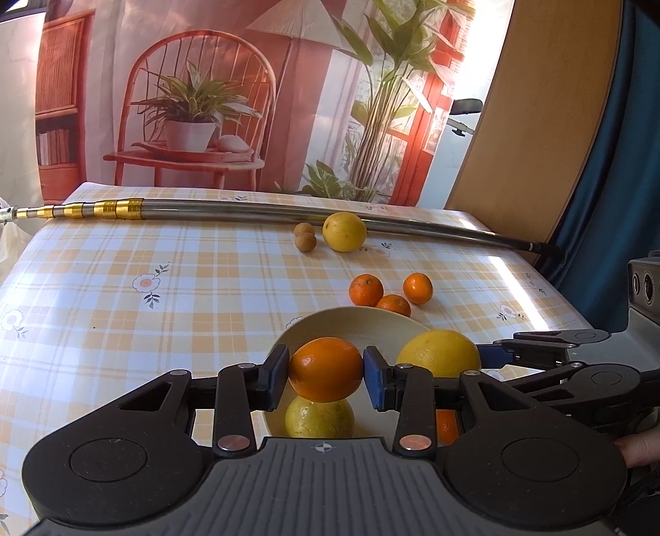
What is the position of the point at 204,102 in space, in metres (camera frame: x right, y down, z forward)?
(-0.304, -0.447, 0.651)

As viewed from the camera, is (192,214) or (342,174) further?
(342,174)

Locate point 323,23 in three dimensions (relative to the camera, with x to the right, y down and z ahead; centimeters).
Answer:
(-0.1, -63.4, 57.5)

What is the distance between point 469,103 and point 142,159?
105.8 centimetres

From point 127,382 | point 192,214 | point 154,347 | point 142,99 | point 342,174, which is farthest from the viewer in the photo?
point 342,174

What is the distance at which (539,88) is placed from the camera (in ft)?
1.722

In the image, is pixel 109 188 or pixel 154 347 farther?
pixel 109 188

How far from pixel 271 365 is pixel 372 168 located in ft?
2.770

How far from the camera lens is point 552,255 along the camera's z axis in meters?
0.682

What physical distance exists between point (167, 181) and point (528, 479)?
91.8 cm

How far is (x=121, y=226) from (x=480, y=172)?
0.822 metres

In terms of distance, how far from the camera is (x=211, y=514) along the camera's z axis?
0.126 feet

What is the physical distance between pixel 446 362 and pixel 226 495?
0.163 m

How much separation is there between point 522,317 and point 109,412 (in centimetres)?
50.0

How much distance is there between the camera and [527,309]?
428 millimetres

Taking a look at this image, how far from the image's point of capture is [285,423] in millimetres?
189

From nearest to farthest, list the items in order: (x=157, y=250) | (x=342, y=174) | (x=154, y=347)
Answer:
(x=154, y=347), (x=157, y=250), (x=342, y=174)

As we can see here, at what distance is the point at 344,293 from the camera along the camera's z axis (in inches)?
14.11

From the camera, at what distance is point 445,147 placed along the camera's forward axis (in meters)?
1.099

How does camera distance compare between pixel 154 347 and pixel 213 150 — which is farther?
pixel 213 150

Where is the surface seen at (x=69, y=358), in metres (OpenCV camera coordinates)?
(-0.220, 0.069, 0.192)

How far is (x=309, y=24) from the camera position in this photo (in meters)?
0.571

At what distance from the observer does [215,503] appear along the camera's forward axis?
1.62 inches
